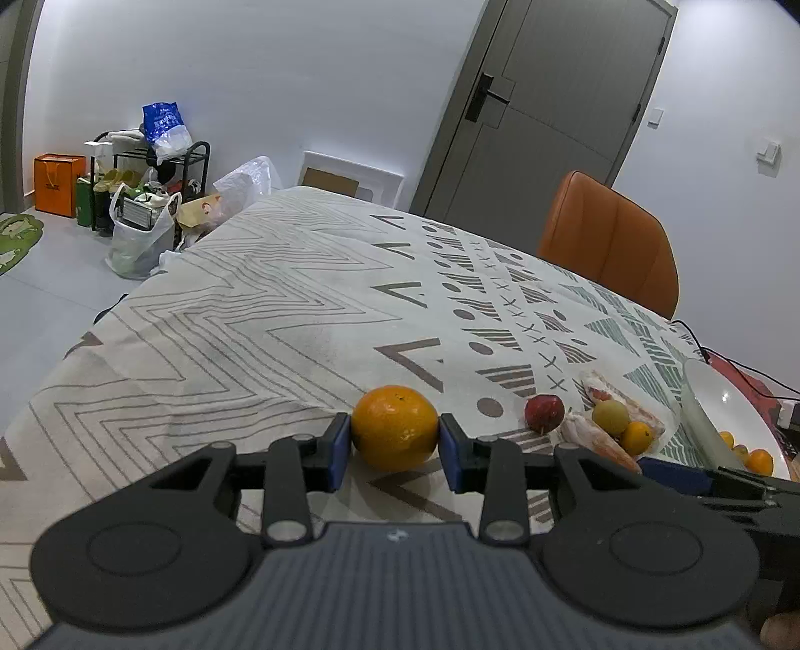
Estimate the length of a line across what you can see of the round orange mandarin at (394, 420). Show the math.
Actual span ≈ 3.5 cm
Opposite edges: (393, 472), (395, 384)
Apparent span = √((395 − 393)² + (472 − 384)²) = 88 px
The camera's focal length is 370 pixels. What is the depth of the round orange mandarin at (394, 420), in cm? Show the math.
Depth = focal length × actual span ÷ apparent span = 370 × 3.5 ÷ 88 = 14.7 cm
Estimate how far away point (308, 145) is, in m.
1.481
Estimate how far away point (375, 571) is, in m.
0.049
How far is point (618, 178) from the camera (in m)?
1.487
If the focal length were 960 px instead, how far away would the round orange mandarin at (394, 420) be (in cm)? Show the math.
Depth = focal length × actual span ÷ apparent span = 960 × 3.5 ÷ 88 = 38.2 cm
